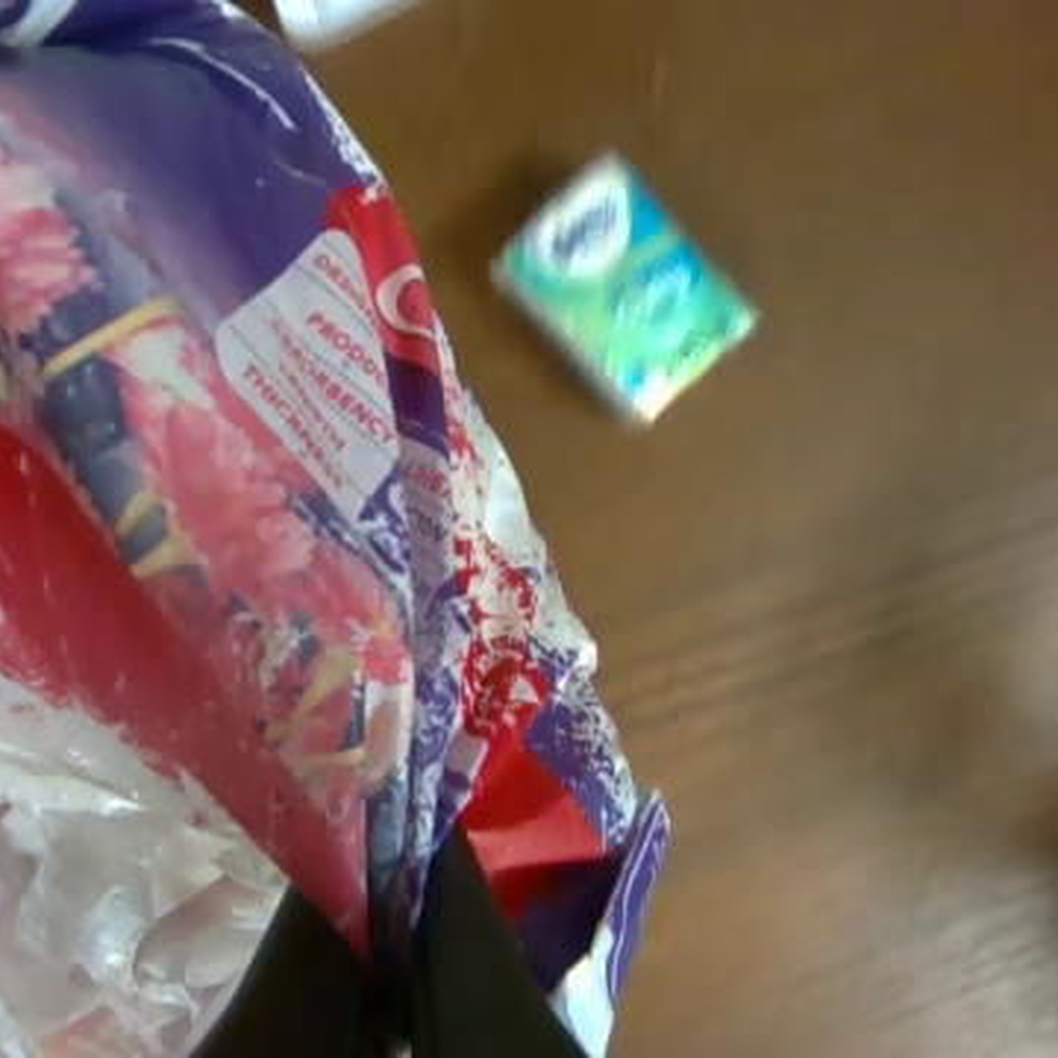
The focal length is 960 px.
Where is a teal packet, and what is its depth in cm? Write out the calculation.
Location: (603, 265)
Endpoints: (545, 206), (703, 372)
Apparent span = √((703 − 545)² + (372 − 206)²) = 229 px
Physical span ≈ 7.8 cm
Depth = focal length × physical span / apparent span = 960 × 7.8 / 229 = 32.7 cm
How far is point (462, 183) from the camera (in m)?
0.349
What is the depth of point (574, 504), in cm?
35.2
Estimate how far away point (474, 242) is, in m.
0.349
